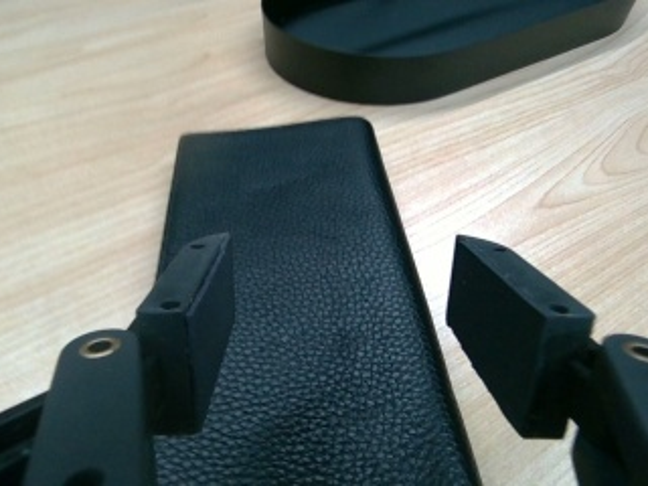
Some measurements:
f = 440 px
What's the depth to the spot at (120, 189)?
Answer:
Around 0.210 metres
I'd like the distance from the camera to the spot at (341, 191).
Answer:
Around 0.182 metres
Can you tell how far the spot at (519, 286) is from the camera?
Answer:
Around 0.079 metres
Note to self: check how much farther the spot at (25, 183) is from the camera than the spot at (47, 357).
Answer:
Around 0.060 metres
